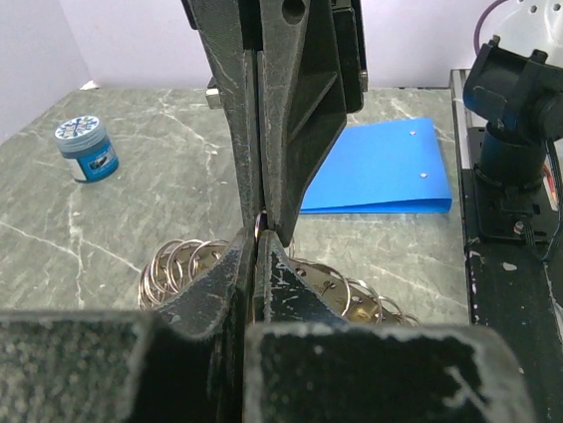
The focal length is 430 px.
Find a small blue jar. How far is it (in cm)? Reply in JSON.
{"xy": [84, 143], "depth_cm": 55.2}
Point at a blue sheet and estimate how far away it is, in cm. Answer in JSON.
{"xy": [368, 181], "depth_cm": 48.9}
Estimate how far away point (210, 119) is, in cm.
68.1
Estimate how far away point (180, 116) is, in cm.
70.3
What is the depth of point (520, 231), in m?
0.404
